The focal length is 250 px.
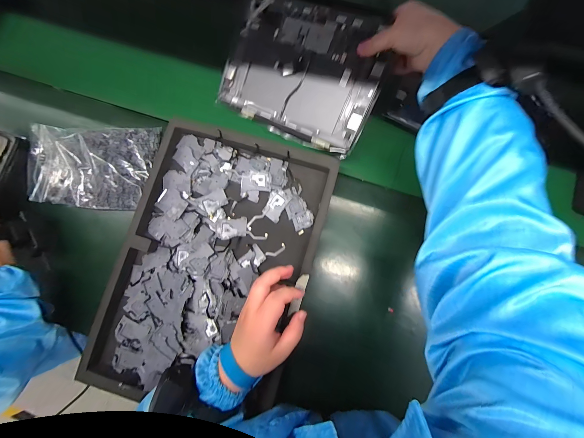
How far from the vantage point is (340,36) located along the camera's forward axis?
1.180 feet

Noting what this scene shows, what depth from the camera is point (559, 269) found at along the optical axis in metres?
0.19

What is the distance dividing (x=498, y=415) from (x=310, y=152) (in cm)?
35.1

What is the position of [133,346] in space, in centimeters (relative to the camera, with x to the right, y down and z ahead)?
(-23.7, 19.2, 37.9)

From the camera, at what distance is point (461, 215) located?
24.5 cm

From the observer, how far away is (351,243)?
0.42 metres

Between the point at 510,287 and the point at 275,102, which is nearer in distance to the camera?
the point at 510,287

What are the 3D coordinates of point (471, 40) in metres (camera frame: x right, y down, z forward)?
(0.182, -0.182, 0.258)

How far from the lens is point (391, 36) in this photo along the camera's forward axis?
31.6cm

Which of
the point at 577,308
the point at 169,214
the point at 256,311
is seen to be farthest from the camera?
the point at 169,214

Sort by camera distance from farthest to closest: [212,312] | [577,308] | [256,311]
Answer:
1. [212,312]
2. [256,311]
3. [577,308]

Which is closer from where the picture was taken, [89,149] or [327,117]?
[327,117]

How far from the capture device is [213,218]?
0.41 metres

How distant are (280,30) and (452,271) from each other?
0.41 metres

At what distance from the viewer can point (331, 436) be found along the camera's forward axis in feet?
0.67

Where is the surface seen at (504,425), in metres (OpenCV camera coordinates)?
(0.126, 0.123, 0.150)

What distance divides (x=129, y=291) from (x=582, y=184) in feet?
2.44

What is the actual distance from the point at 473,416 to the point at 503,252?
0.402 ft

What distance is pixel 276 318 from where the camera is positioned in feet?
0.95

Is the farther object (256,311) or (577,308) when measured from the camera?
(256,311)

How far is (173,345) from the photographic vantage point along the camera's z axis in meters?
0.36

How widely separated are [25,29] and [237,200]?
650 mm

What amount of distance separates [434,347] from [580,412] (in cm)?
10.3
